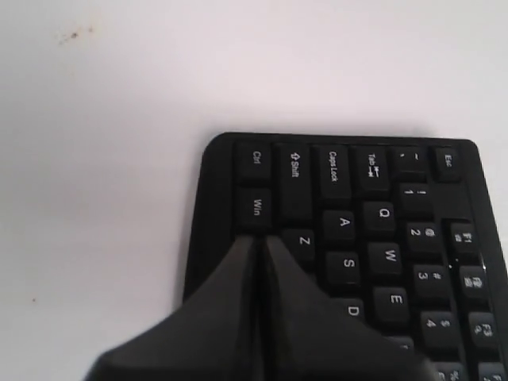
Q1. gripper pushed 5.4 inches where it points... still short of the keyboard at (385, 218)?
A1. No

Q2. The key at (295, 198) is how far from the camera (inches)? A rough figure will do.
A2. Roughly 7 inches

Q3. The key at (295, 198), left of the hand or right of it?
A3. Right

